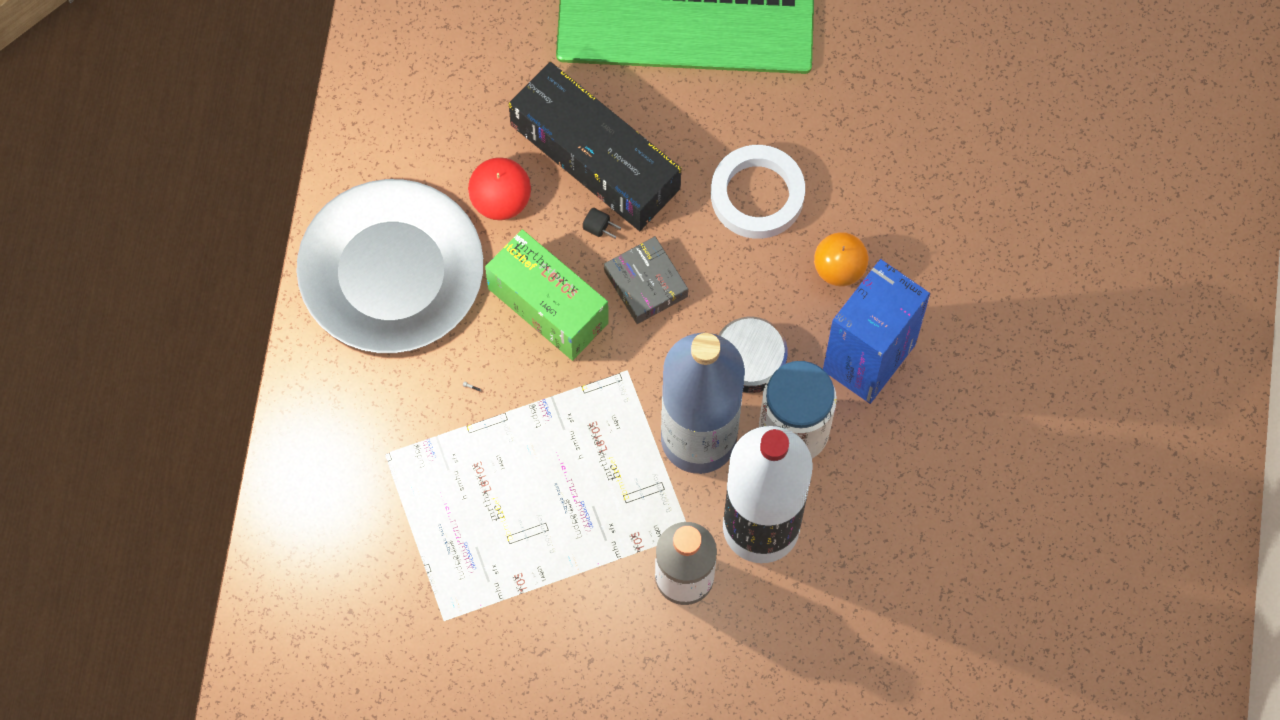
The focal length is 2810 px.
So how far away from us is the box at pixel (x=875, y=331) in this picture (centimeters)?
Answer: 310cm
What distance separates the jar at pixel (x=800, y=403) from the camera (centimeters)?
Answer: 311cm
Using depth, how far is the box at pixel (x=875, y=331) from the plate at pixel (x=389, y=265) (centimeters)?
Answer: 60cm
What's the distance to point (x=1178, y=134) from the camera position (centimeters)?
Answer: 337cm
Estimate the true distance between the jar at pixel (x=800, y=403) and point (x=543, y=144). Measure in centimeters.
Answer: 48cm
What's the distance from my viewpoint to point (x=1256, y=679) (centimeters)?
Answer: 311cm
Please tell me the depth of the bottle at pixel (x=685, y=563) as seen from the camera. Measure in centimeters.
Answer: 306cm
